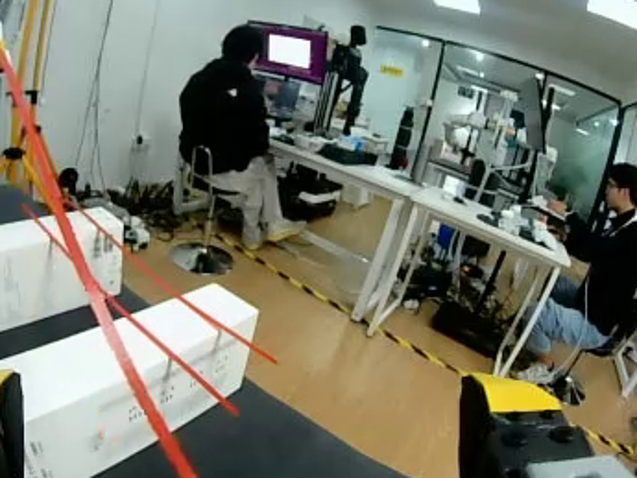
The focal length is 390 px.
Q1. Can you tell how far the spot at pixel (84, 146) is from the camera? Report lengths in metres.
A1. ~2.34 meters

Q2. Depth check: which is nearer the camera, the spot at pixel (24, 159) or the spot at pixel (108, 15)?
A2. The spot at pixel (24, 159)

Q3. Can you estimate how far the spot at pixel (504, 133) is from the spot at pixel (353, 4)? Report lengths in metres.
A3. ~3.49 meters

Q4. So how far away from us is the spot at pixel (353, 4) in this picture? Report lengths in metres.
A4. ~4.80 meters

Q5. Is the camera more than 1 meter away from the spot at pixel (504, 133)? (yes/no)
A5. Yes

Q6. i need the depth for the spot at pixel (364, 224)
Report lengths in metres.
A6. ~3.76 meters

